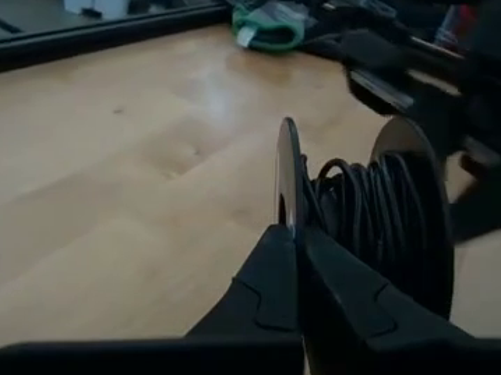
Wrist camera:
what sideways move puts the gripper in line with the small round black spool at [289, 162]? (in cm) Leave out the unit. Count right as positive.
-0.2
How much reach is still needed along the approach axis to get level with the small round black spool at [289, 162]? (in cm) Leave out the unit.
2.0
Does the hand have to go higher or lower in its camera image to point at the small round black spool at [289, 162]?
up
